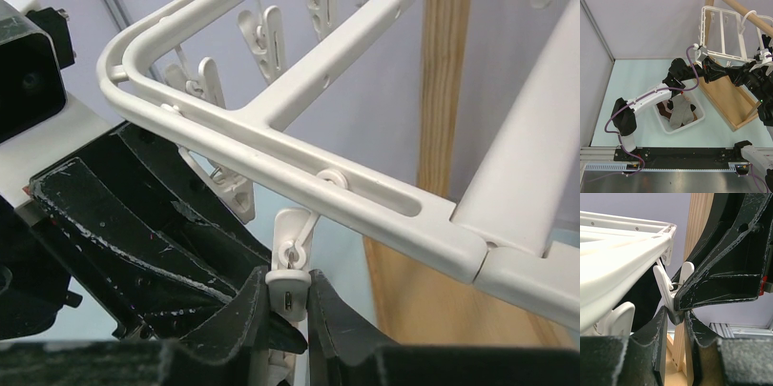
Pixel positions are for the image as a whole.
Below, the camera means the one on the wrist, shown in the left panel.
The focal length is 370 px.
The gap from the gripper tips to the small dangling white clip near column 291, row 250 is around 0.02 meters.
